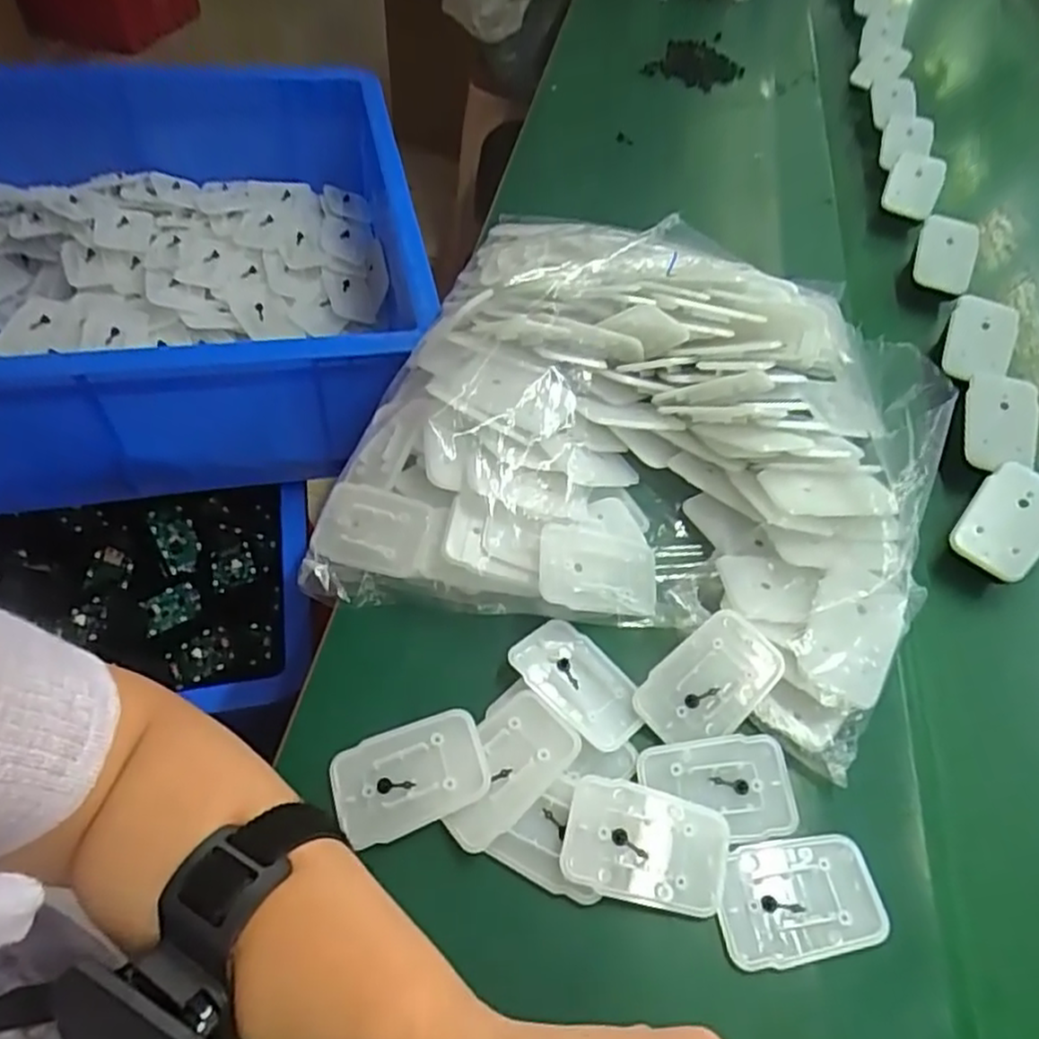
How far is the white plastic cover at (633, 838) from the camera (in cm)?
30.4
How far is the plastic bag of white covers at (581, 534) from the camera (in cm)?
40.8
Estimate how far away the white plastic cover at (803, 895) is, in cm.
29.8
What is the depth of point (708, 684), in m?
0.335
